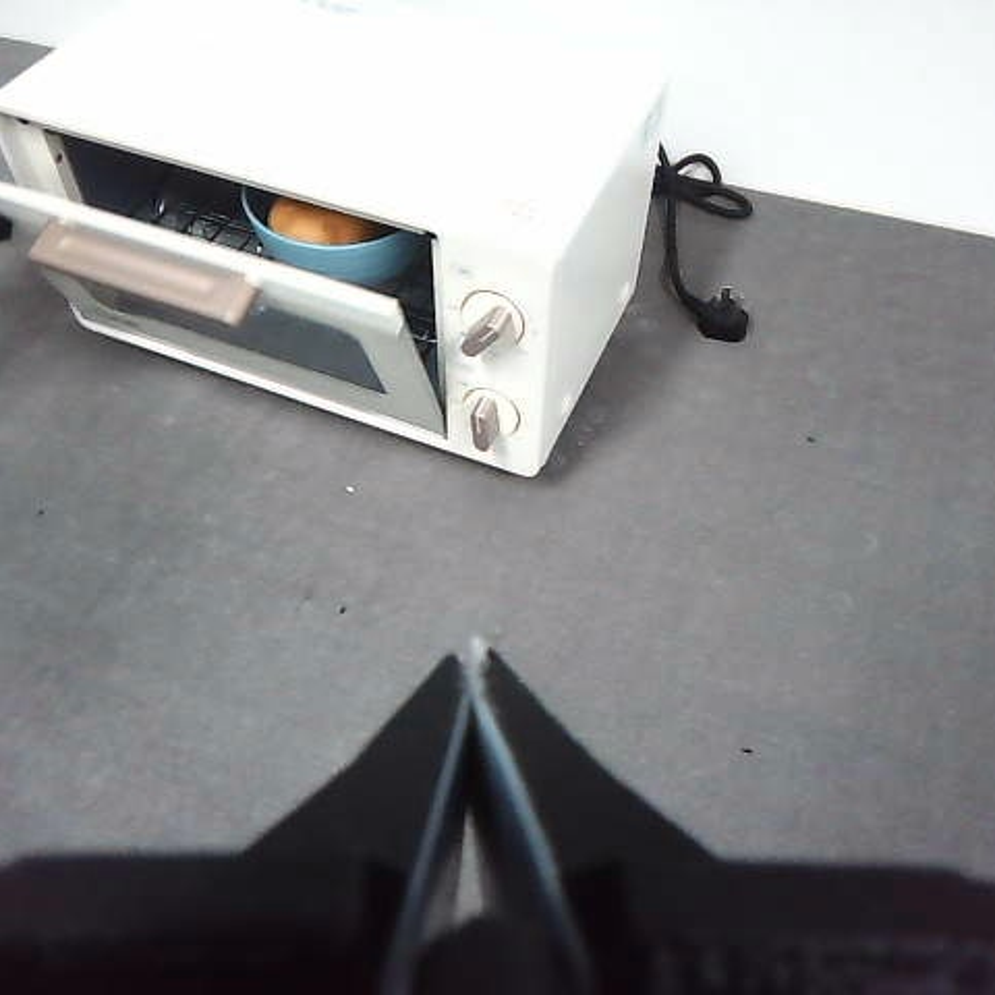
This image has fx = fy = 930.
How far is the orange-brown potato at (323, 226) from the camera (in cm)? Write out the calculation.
True size ≈ 5.8 cm
Endpoints: (270, 212), (367, 239)
Size in pixels = √((367 - 270)² + (239 - 212)²) = 101 px
Distance from the camera = focal length × true size / size in pixels = 930 × 5.8 / 101 = 53.4 cm
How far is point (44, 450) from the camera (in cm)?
64.1
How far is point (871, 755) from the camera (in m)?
0.52
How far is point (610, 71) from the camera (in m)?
0.57
